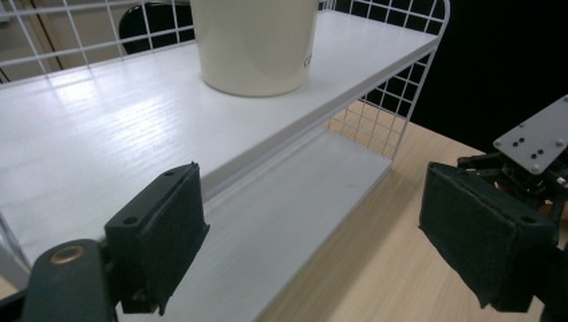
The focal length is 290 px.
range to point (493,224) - 6.7 centimetres.
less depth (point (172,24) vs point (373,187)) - Point (373,187).
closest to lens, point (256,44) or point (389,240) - Point (256,44).
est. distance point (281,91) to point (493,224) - 14.2 centimetres.
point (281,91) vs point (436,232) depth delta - 9.6 centimetres.
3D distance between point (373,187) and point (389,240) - 8.7 centimetres.
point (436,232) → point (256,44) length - 12.9 centimetres.
